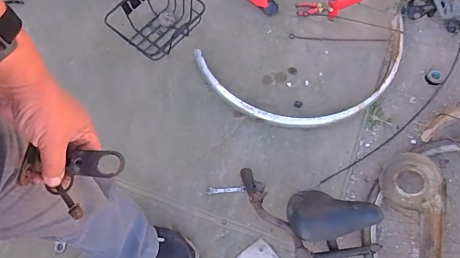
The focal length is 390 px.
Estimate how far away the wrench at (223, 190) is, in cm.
113.4
